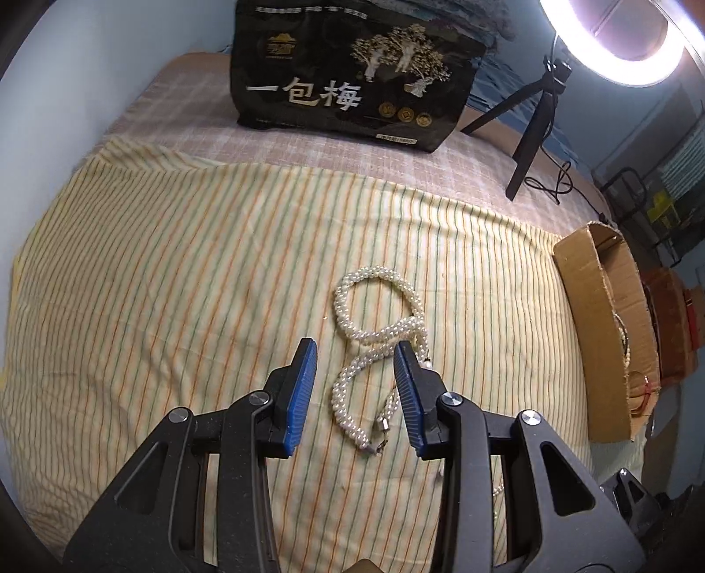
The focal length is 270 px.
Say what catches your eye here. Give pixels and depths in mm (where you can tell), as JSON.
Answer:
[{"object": "black tripod", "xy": [528, 128], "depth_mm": 269}, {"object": "black printed bag", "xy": [352, 75], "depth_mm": 205}, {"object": "thick white pearl rope necklace", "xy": [373, 325]}, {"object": "striped yellow cloth", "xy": [176, 286], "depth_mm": 162}, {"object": "ring light", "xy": [616, 40]}]

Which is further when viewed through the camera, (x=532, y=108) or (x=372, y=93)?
(x=532, y=108)

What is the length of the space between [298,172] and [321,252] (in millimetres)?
81

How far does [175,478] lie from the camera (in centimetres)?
4.0

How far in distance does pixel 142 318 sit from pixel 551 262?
409 mm

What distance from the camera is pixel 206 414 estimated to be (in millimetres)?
70

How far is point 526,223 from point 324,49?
0.30 m

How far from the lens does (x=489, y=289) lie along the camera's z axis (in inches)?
8.84

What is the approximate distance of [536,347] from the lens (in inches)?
8.37

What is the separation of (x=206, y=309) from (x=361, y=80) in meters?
0.24

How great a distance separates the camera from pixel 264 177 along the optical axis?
0.21m

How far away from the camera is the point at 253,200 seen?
20.3 cm

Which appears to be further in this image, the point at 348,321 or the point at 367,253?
the point at 367,253

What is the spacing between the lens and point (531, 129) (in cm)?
25.5

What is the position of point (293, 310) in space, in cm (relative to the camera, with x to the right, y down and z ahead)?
(-4.0, 2.1, 17.9)

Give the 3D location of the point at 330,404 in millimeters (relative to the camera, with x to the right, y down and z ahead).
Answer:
(-14, 80, 160)

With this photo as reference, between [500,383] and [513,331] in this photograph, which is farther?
[513,331]

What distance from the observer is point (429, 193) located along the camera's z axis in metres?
0.25
